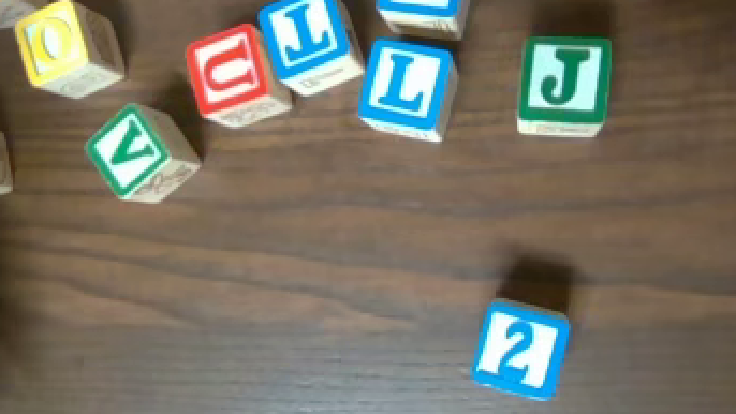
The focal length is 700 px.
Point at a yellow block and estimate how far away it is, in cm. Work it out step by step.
Pixel: (50, 37)
Endpoints: (41, 11), (62, 74)
Size in the image = sqrt((62 - 41)^2 + (74 - 11)^2) = 66 px
True size ≈ 2.9 cm
Distance from the camera = focal length * true size / size in the image = 700 * 2.9 / 66 = 30.8 cm
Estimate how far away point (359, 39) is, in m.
0.29
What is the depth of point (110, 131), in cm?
28.7
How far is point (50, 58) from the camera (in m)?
0.29
